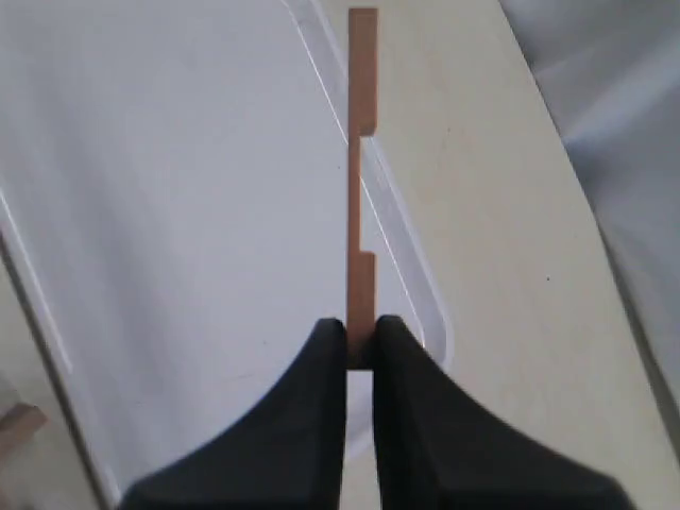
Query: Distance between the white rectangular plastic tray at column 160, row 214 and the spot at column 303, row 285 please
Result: approx 7.9 cm
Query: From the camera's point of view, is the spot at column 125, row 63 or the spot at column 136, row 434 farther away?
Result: I think the spot at column 125, row 63.
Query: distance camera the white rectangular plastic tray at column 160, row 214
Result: About 23.0 cm from the camera.
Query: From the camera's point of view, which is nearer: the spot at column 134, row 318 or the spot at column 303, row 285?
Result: The spot at column 134, row 318 is closer.
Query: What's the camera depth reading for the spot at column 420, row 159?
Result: It's about 36.2 cm away.
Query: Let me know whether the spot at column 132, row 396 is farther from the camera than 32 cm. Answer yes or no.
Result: No
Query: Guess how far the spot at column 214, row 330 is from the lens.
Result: It's about 23.1 cm away.
